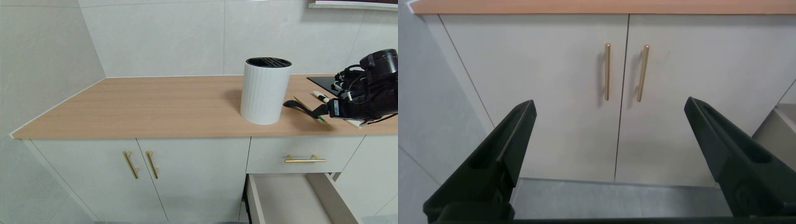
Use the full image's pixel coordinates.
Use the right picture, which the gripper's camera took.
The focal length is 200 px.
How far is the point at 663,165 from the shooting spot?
26.31 inches

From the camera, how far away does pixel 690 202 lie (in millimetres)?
794

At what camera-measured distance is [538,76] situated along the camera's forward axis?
1.515ft

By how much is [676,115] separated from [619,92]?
0.544 ft

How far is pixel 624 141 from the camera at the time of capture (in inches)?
23.54

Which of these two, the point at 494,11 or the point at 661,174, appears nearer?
the point at 494,11

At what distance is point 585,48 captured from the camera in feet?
1.331

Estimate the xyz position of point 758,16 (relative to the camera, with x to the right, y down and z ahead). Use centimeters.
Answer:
(28.1, -17.1, 34.0)

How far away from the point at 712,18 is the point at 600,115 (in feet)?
1.035

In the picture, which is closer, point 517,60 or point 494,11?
point 494,11

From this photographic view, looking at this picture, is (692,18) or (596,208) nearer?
(692,18)

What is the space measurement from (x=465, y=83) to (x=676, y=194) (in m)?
0.830

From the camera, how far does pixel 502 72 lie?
1.517 feet

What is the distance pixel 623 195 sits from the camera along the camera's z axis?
0.814 meters

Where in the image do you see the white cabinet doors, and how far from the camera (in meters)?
(615,93), 0.479 meters

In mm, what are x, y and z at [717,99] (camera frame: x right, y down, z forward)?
(287, -36, 469)

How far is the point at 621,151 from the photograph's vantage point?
63.5 centimetres

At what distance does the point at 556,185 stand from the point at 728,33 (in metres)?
0.773
